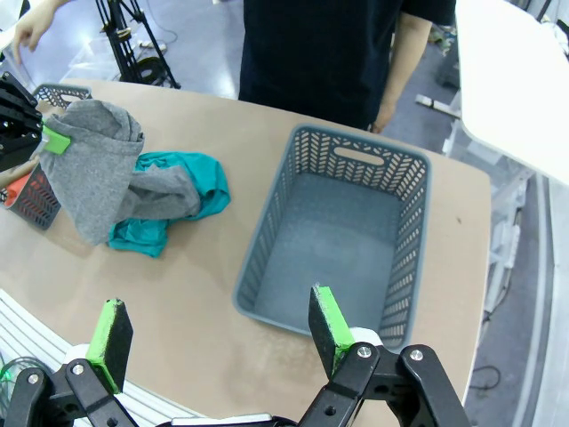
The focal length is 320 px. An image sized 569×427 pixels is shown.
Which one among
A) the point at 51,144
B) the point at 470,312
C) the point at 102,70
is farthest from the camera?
the point at 102,70

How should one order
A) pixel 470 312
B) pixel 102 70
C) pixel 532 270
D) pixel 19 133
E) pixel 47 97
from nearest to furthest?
pixel 19 133 < pixel 470 312 < pixel 47 97 < pixel 532 270 < pixel 102 70

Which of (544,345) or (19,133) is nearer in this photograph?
(19,133)

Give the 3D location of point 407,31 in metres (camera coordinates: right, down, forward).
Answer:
(0.257, -0.396, 0.562)

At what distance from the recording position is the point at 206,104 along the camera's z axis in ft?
2.18

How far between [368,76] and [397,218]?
0.30m

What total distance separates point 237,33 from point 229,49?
0.22 metres

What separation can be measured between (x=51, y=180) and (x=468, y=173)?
0.70m

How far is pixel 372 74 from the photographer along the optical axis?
24.10 inches

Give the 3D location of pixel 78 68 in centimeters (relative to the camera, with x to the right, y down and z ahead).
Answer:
(-155.9, -114.6, 189.7)

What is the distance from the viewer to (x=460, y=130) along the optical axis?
161.7cm

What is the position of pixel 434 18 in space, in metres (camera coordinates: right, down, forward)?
(0.293, -0.397, 0.497)

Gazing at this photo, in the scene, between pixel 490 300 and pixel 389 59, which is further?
pixel 490 300

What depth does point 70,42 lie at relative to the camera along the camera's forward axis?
225.7 cm

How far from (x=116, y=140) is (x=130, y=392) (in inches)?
21.13

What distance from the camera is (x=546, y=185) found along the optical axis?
1552 mm

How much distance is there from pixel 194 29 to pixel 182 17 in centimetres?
29.5

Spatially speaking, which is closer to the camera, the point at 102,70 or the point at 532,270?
the point at 532,270

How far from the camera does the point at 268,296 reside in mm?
489

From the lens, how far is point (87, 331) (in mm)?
465

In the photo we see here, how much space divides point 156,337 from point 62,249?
0.890 feet

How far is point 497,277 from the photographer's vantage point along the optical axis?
1.30 metres

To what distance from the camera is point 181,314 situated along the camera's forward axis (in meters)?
0.48
